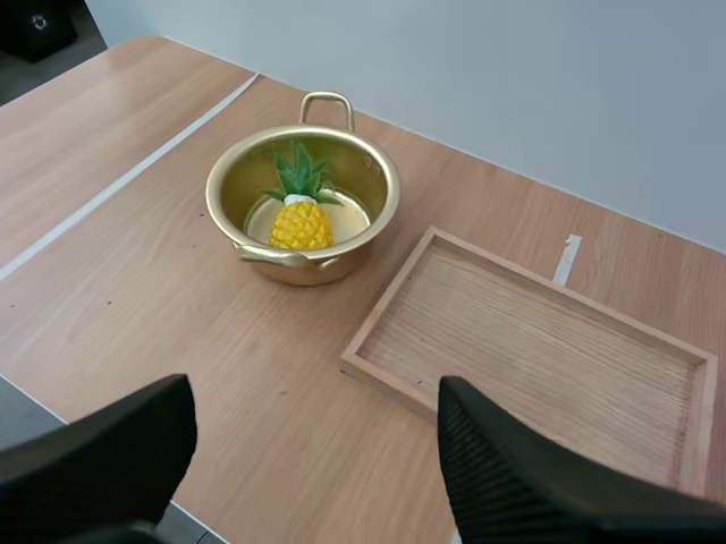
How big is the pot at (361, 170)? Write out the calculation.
Physical size ≈ 16.0 cm
Opposite edges: (260, 131), (357, 267)
Apparent size = sqrt((357 - 260)^2 + (267 - 131)^2) = 167 px
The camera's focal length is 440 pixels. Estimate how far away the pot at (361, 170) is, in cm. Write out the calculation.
Distance from the camera = focal length * physical size / apparent size = 440 * 16.0 / 167 = 42.2 cm
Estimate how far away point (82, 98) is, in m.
0.55
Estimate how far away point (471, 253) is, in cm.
40.6
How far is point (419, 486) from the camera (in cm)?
31.0
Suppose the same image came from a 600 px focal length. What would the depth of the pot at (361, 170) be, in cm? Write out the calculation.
Distance from the camera = focal length * physical size / apparent size = 600 * 16.0 / 167 = 57.5 cm
